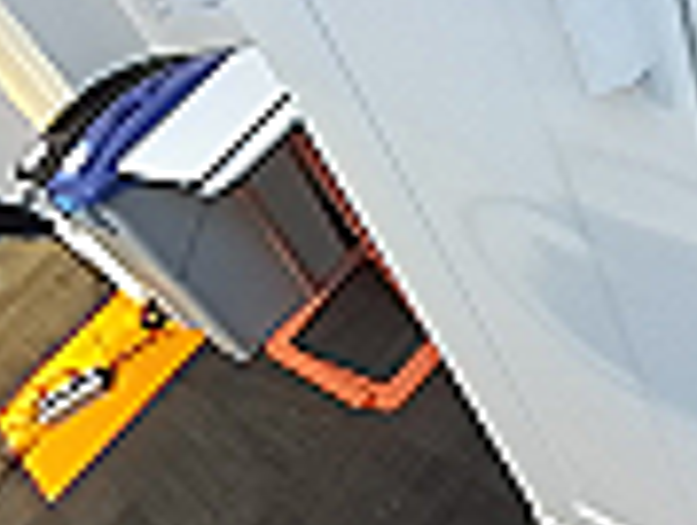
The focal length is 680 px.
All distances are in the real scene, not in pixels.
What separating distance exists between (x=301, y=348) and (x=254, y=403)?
17.8 cm

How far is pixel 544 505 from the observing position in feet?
3.556

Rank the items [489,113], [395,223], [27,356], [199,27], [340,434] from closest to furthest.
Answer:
[489,113] < [395,223] < [340,434] < [199,27] < [27,356]

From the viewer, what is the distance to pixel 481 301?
0.724 meters

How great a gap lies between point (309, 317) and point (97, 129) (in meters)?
0.701

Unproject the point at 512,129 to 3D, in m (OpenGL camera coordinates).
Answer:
(0.117, 0.095, -0.496)

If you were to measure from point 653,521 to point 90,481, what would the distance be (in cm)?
141.3

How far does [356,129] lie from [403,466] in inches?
35.38

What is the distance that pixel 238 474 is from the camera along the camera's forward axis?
153.8 centimetres

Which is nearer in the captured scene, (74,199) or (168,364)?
(74,199)

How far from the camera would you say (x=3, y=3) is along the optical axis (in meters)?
1.722

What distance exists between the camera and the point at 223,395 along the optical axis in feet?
5.739

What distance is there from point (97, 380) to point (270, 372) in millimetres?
611

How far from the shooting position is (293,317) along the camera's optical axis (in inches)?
72.04

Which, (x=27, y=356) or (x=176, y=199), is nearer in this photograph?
(x=176, y=199)

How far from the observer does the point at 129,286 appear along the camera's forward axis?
206.5cm

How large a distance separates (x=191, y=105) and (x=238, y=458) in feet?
2.653

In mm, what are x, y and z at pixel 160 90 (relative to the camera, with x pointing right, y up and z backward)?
(-450, 413, -1629)

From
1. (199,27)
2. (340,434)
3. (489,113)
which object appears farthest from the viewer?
(199,27)

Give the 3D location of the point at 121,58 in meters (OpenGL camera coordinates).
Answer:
(-0.656, 0.588, -1.958)

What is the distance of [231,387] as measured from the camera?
5.783 ft

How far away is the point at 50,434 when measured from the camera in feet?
6.471
